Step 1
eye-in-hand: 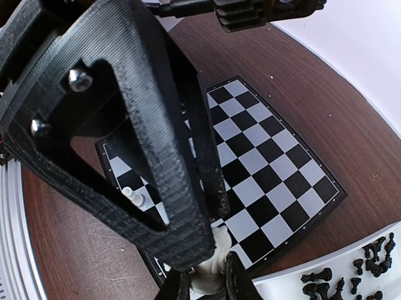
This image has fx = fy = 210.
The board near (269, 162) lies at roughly 11.3 in from the camera.
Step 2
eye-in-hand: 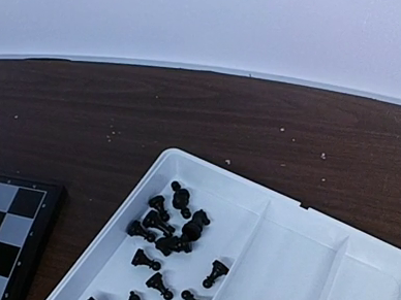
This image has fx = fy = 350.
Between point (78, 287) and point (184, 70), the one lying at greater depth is point (184, 70).
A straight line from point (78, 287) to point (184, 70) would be 13.2 in long.
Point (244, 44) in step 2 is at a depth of 19.1 in.
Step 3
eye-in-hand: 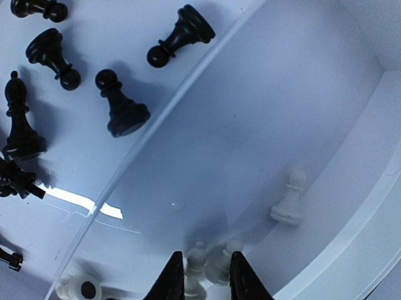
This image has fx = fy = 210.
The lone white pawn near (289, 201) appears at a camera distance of 3.5 in.
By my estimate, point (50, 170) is 3.0 in from the camera.
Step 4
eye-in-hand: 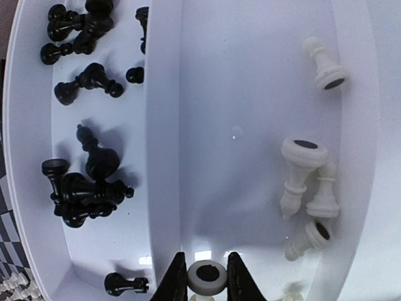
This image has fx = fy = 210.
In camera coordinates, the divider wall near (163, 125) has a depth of 3.4 in.
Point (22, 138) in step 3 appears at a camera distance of 2.4 in.
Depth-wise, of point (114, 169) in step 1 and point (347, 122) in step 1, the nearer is point (114, 169) in step 1.
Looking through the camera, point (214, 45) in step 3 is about 2.9 in away.
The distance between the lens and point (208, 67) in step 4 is 3.8 in.
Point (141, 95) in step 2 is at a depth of 17.7 in.
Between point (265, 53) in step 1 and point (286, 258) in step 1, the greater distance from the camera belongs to point (265, 53) in step 1.
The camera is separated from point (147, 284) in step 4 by 4.7 in.
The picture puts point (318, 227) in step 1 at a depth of 9.9 in.
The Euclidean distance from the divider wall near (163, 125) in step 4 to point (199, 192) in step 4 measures 1.5 in.
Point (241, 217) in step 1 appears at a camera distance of 9.9 in.
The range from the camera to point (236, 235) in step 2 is 12.3 in.
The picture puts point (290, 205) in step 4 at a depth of 3.6 in.
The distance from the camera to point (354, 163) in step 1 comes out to 11.7 in.
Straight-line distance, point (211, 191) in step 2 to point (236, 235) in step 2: 2.0 in.
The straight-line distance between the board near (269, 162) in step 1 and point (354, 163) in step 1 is 6.5 in.
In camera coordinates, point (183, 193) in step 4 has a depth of 4.2 in.
